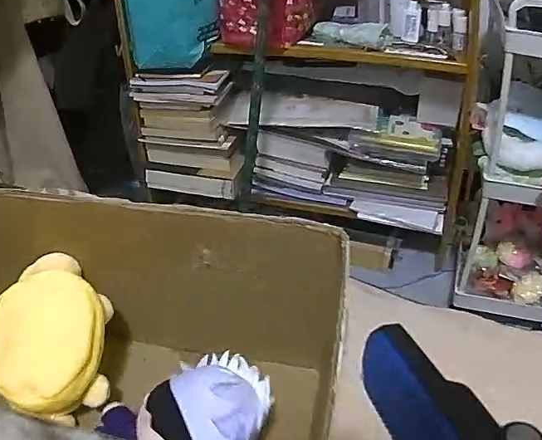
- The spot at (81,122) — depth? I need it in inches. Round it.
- 44 inches.
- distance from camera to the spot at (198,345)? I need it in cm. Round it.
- 32 centimetres.
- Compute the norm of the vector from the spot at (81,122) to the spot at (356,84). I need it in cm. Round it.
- 63 centimetres.
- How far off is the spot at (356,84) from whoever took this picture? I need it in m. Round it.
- 0.97 metres.
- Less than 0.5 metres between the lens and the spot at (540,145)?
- No.
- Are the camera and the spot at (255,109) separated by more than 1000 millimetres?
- No.
